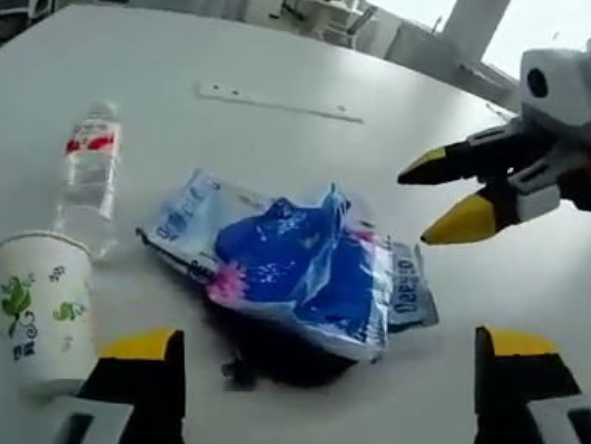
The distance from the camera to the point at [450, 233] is 168 mm.
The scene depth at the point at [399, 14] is 3198 mm.
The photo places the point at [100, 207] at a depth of 198 mm.
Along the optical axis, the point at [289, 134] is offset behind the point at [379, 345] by 260 mm.
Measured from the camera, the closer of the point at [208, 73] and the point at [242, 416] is the point at [242, 416].
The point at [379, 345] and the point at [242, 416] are 94 mm apart.
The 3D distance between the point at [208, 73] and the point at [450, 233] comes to 494 mm.
